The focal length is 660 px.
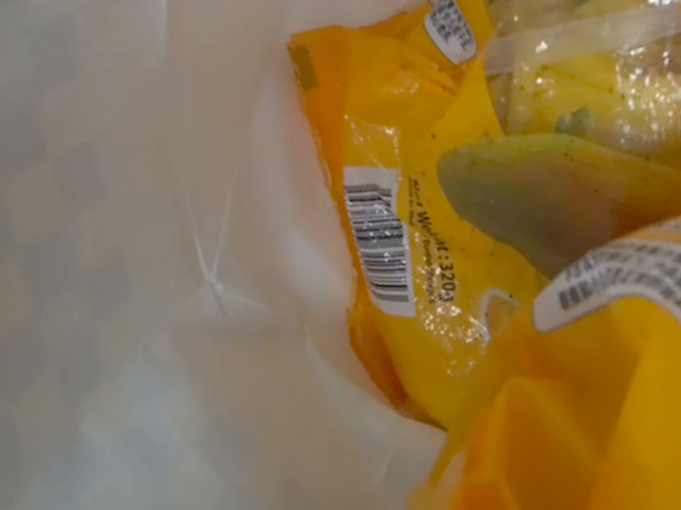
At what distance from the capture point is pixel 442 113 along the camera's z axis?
0.538 ft

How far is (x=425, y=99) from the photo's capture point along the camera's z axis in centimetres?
16.6

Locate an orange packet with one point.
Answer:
(586, 495)

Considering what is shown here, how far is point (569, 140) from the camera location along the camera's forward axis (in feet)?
0.484

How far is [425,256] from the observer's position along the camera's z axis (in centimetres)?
17.8

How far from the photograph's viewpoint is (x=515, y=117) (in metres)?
0.153

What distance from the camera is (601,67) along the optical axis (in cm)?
14.1

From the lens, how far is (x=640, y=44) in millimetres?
135
